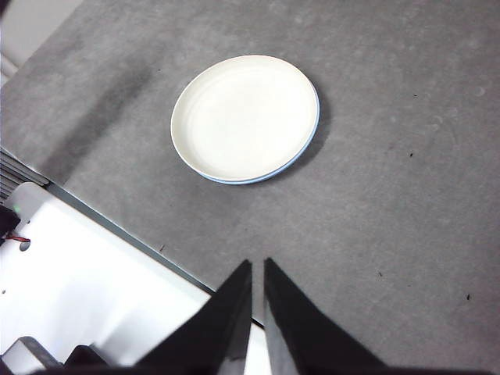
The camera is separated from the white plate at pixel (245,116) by 49.8 centimetres.
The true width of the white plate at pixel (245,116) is 19.6 centimetres.
